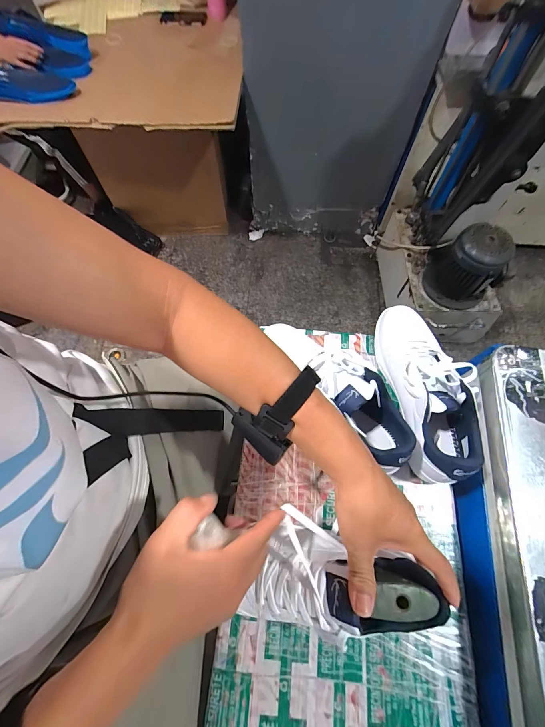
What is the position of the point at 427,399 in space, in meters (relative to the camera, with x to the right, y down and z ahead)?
(0.202, 0.047, 0.408)

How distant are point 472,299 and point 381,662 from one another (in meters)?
1.081

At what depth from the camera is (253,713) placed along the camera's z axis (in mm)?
364

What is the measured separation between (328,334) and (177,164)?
106.6 cm

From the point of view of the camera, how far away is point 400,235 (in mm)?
1282

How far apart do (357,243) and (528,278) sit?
30.72 inches

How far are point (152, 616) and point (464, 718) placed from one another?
1.319 feet

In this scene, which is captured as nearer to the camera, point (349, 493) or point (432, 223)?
point (349, 493)

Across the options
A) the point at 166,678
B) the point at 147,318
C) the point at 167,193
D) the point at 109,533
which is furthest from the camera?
the point at 167,193

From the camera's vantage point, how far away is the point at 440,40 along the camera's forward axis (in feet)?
2.901

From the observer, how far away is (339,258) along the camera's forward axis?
151.6cm

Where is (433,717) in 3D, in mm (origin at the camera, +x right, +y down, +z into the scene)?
(187, 411, 364)

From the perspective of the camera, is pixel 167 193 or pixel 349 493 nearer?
pixel 349 493

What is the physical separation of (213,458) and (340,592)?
0.269 m

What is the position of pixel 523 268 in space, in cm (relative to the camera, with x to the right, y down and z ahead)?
(117.1, -44.0, 145.5)

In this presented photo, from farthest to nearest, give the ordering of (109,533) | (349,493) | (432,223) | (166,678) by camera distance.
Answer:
(432,223)
(166,678)
(109,533)
(349,493)

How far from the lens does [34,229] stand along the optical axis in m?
0.202

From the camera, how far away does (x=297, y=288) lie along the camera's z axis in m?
1.465

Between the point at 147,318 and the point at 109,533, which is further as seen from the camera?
the point at 109,533

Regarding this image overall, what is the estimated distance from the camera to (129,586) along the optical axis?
248mm

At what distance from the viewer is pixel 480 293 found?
1083 millimetres

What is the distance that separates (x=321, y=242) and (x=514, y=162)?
34.02 inches

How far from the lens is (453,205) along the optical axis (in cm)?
92.6
